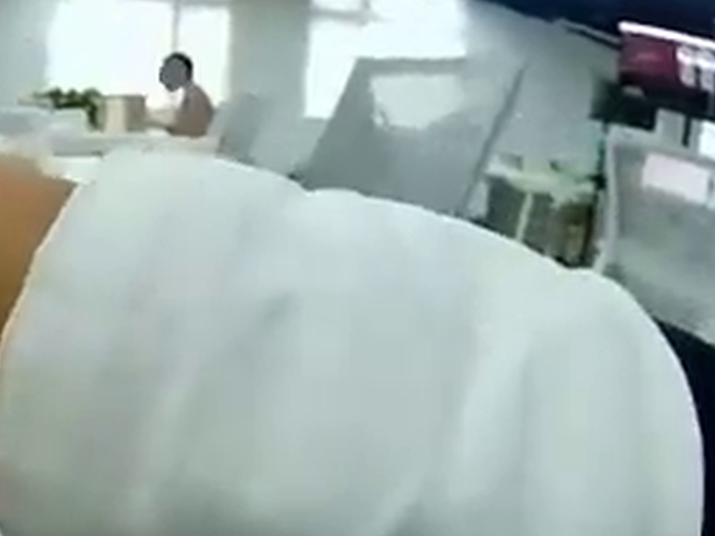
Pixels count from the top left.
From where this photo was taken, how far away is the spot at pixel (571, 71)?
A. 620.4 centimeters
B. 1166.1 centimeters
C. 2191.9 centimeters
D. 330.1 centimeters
A
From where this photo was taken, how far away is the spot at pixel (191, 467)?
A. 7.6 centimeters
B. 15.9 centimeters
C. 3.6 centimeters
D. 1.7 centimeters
A
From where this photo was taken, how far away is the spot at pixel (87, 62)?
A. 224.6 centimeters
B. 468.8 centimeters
B
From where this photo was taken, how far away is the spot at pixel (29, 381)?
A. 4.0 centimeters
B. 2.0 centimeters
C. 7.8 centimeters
C
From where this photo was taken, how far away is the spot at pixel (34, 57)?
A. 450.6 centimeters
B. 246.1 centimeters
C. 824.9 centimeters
A
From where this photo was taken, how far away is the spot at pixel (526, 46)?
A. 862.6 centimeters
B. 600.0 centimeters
B
